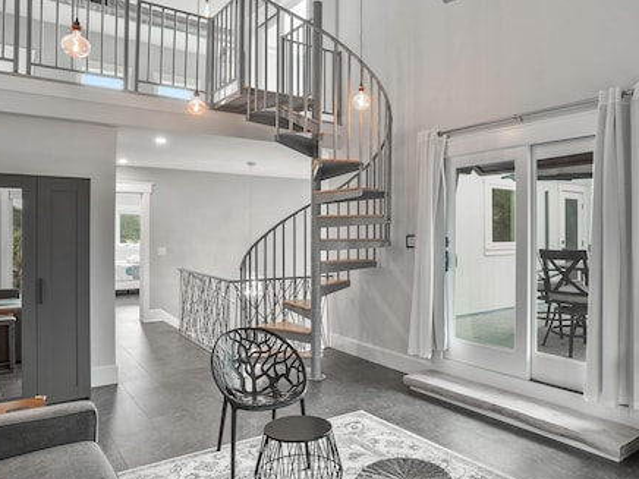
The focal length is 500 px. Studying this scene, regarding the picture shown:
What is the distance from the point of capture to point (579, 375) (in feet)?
12.0

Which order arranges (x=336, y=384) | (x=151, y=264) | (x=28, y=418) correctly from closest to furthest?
(x=28, y=418) < (x=336, y=384) < (x=151, y=264)

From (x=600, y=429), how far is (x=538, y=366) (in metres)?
0.80

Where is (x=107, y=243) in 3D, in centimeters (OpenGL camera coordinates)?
(-199, -4, -491)

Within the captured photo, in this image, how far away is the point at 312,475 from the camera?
2921mm

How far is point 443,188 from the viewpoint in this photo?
4588 mm

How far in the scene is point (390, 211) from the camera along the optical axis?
16.7 feet

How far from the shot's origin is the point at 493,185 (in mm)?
4341

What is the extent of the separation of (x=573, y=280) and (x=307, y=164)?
492cm

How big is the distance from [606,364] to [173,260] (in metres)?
6.96

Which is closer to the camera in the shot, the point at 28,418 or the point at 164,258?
the point at 28,418

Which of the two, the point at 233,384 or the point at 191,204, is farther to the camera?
the point at 191,204

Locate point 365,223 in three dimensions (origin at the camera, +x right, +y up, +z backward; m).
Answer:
(0.46, 0.16, -4.94)

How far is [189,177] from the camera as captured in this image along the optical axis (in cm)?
866

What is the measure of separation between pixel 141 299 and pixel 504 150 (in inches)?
254

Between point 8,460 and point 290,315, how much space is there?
5.49 m

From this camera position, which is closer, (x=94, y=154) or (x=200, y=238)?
(x=94, y=154)

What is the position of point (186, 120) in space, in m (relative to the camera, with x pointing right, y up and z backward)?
(-1.32, 1.19, -5.15)

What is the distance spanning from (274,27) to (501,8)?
13.2 feet

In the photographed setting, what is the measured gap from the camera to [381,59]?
18.1 ft

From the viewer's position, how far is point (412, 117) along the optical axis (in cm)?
508

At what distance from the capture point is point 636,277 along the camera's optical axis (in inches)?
119

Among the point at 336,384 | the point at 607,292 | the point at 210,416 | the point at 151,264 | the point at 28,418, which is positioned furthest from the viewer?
the point at 151,264
